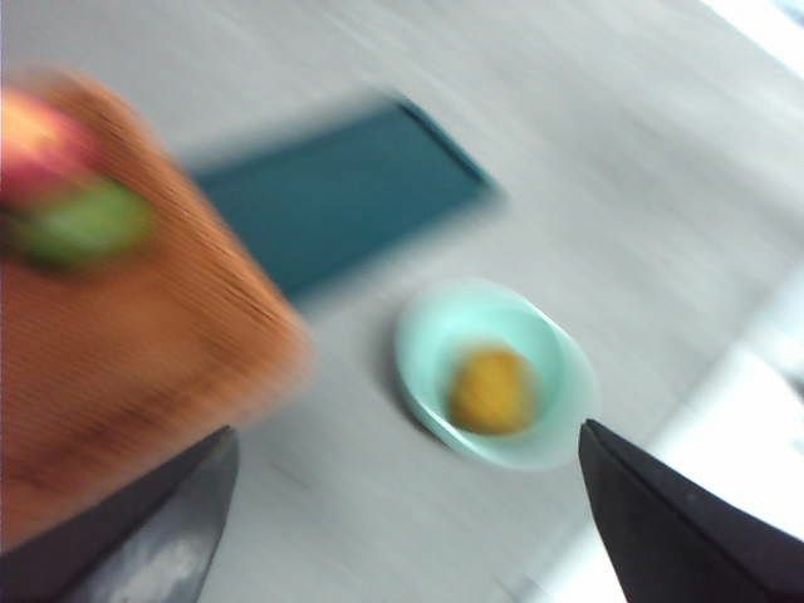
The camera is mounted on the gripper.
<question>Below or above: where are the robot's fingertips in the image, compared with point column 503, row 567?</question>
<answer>Above.</answer>
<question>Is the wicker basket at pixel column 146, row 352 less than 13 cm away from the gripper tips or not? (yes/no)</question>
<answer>No.</answer>
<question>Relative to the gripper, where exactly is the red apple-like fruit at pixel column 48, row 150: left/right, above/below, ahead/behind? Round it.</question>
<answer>Left by 23 cm, then up by 4 cm, then forward by 26 cm.</answer>
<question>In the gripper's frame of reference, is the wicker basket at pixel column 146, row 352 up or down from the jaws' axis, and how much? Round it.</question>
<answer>Down by 9 cm.</answer>
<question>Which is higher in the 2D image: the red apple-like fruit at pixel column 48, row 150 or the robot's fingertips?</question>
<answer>The red apple-like fruit at pixel column 48, row 150.</answer>
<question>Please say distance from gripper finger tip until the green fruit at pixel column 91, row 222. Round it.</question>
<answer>31 cm.</answer>
